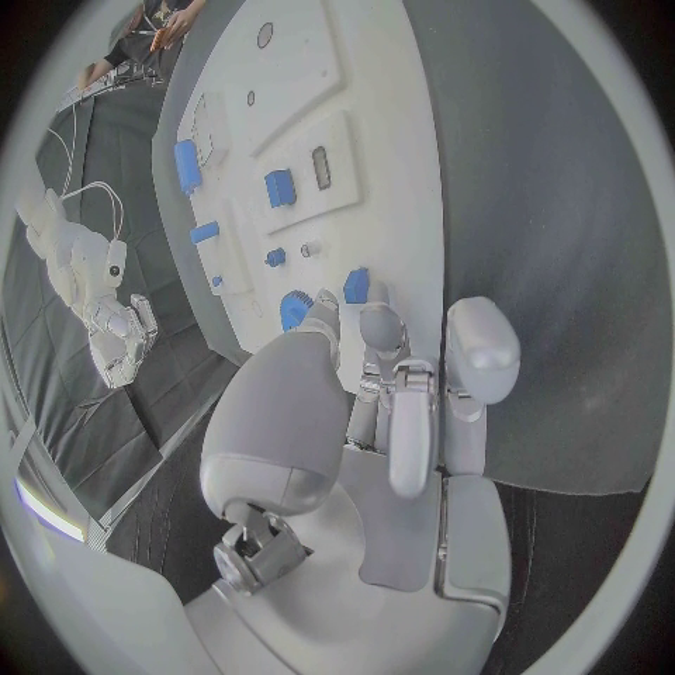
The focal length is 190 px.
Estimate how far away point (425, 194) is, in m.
0.098
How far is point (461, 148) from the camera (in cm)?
7.8
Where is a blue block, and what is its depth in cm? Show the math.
Pixel: (280, 183)
Edge pixels: (276, 170), (284, 205)
Size in pixels = √((284 - 276)² + (205 - 170)²) = 36 px
Actual size ≈ 2.3 cm
Distance = focal length · actual size / size in pixels = 190 · 2.3 / 36 = 12.1 cm
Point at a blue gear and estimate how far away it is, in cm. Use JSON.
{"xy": [294, 308], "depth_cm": 20.3}
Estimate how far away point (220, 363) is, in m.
1.190
